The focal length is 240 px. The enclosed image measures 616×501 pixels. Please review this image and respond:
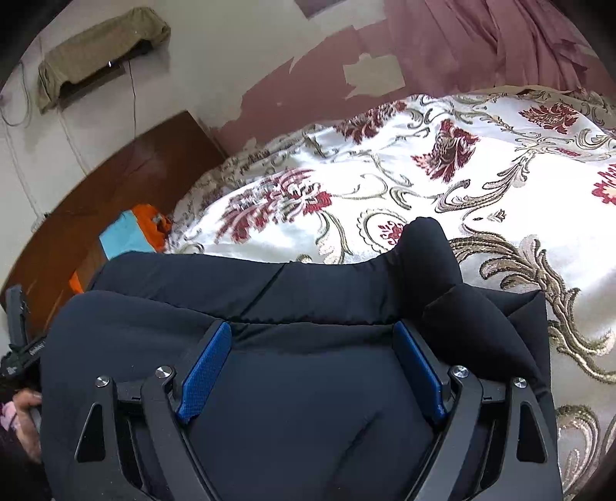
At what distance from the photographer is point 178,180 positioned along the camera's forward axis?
1.00m

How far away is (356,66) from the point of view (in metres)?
0.60

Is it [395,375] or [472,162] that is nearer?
[395,375]

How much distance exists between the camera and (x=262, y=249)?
231 millimetres

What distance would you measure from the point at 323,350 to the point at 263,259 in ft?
0.43

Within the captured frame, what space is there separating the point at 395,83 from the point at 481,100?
38.7 centimetres

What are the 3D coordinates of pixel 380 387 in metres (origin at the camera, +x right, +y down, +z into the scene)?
(0.029, 0.052, 0.087)

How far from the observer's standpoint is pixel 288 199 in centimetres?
26.3

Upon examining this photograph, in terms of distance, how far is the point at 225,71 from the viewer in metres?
0.80

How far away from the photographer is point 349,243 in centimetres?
20.6

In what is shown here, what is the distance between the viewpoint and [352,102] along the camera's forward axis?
2.353 ft

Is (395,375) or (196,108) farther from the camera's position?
(196,108)

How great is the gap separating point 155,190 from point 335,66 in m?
0.93

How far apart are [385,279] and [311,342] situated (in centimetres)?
5.2

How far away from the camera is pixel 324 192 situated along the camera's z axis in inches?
9.92

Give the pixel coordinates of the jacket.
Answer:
(193, 278)

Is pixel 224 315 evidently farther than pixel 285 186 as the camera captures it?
No

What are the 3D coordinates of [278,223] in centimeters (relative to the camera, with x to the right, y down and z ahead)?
(-3.3, -4.0, 24.4)
